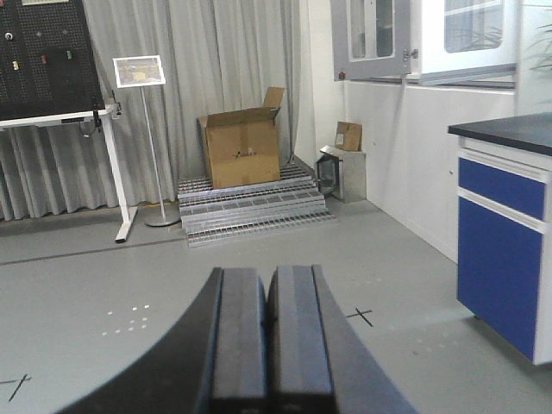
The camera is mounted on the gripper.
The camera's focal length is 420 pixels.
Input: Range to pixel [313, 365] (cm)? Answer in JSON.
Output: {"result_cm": 8}
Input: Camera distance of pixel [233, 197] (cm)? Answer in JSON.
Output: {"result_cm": 295}
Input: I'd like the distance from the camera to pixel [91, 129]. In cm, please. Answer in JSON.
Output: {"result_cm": 273}
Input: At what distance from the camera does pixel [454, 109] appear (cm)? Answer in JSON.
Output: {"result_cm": 197}
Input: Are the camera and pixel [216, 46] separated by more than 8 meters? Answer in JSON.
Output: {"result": false}
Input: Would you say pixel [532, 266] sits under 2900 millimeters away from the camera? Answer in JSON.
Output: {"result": true}
